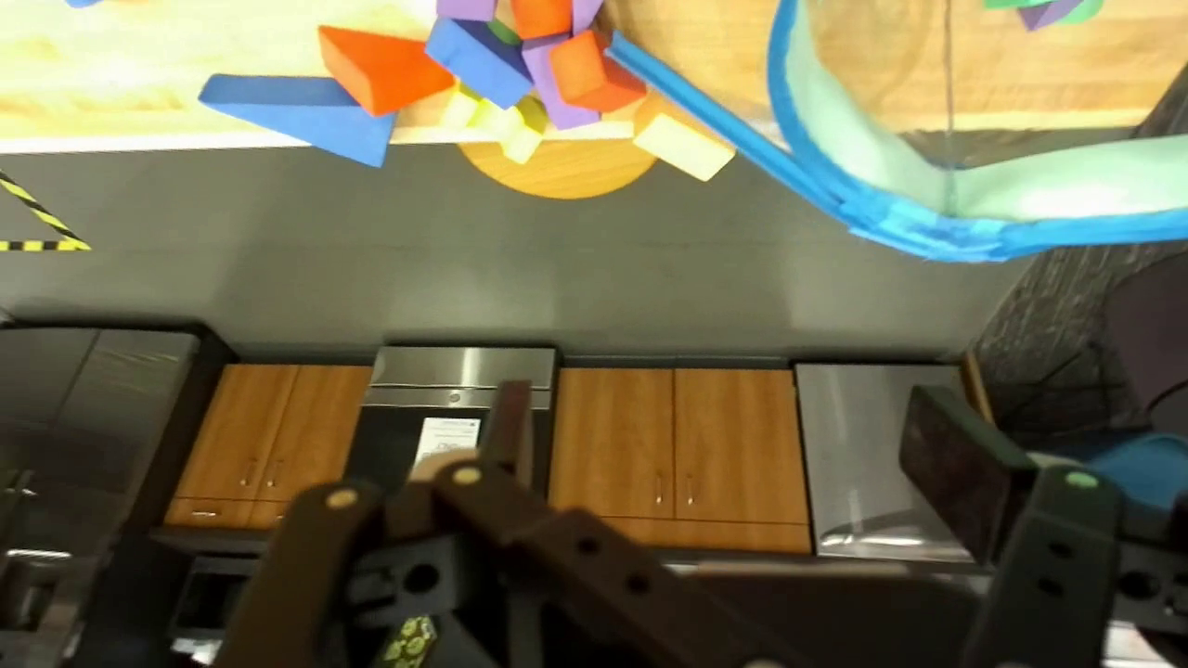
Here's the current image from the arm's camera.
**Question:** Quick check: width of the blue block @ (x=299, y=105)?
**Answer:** 5 cm

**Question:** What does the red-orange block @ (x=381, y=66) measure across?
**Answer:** 6 cm

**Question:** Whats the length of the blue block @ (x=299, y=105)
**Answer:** 15 cm

